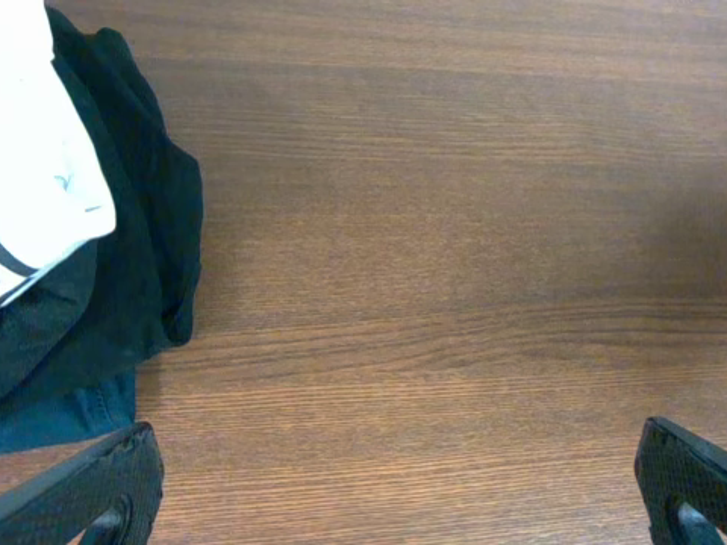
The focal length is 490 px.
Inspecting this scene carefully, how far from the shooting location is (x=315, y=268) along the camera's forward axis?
1.119 ft

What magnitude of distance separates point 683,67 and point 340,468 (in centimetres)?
51.3

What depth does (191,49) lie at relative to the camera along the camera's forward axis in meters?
0.431

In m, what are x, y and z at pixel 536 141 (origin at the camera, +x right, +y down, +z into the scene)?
(0.150, -0.113, 0.414)

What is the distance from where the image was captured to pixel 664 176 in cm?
40.8

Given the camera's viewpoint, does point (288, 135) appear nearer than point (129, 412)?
No

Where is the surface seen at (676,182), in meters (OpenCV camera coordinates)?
(0.273, -0.079, 0.406)

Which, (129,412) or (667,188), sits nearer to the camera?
(129,412)

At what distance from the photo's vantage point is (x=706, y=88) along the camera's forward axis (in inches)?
18.42

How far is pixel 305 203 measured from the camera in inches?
14.40

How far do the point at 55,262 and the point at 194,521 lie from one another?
0.152 meters

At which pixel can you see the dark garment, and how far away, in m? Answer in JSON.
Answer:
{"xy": [131, 258], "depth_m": 0.276}

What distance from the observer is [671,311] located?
34.5cm

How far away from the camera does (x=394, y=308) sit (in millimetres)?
331

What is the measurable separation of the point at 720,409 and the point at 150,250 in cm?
37.8

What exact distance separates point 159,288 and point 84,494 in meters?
0.221

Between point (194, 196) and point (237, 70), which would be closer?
point (194, 196)

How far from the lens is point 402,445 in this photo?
29.0 cm
